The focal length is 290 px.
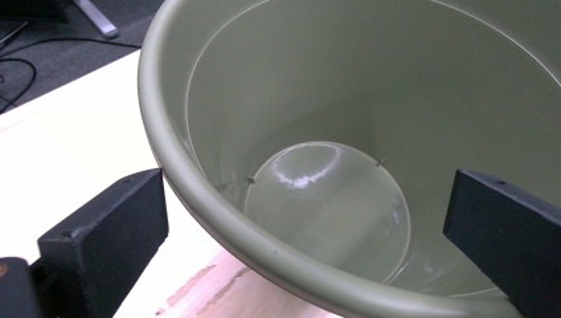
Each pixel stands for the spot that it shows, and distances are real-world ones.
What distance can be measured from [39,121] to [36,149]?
0.043m

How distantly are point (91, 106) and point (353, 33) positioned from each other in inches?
13.05

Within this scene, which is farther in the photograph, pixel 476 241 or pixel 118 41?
pixel 118 41

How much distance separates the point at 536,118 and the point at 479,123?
0.090 ft

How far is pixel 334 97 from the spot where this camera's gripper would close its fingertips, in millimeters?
116

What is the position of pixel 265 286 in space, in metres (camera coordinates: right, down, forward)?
(-0.013, 0.112, 0.252)

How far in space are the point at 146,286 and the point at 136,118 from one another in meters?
0.198

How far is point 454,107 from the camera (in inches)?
7.58

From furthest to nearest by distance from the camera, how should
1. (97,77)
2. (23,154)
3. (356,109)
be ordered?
1. (97,77)
2. (23,154)
3. (356,109)

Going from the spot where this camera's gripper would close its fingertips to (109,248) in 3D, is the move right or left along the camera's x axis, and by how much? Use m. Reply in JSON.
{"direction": "left", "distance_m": 0.046}

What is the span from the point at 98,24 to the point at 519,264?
1860 mm

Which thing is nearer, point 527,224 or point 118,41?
point 527,224

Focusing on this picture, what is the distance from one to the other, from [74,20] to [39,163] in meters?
1.662

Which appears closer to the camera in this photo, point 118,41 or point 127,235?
point 127,235

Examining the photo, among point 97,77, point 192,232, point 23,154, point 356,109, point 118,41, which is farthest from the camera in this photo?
point 118,41

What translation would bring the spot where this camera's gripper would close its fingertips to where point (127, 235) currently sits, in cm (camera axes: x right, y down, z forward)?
(-4.5, 1.0, -4.7)

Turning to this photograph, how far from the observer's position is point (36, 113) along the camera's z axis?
0.351 metres

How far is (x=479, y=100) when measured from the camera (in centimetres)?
18.4

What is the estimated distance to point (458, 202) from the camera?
8.3 centimetres

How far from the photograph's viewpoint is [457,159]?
0.189 m

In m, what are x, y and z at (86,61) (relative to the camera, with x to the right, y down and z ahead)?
(-0.934, -0.470, 1.371)

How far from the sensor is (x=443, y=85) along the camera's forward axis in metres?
0.194

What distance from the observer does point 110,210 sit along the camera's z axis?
0.061 meters

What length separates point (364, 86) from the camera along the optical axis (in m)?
0.208

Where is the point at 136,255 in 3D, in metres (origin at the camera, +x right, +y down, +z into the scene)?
(-0.035, 0.024, 0.070)

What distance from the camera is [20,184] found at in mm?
300

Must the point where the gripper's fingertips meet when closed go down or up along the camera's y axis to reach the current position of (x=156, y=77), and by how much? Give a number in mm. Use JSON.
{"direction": "up", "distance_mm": 39}
